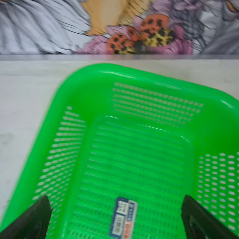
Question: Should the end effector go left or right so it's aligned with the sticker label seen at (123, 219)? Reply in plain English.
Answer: That's right.

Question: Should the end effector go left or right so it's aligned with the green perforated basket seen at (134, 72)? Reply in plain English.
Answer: That's right.

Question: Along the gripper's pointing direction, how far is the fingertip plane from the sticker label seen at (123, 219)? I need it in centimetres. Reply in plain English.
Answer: Estimated 7.1 cm.

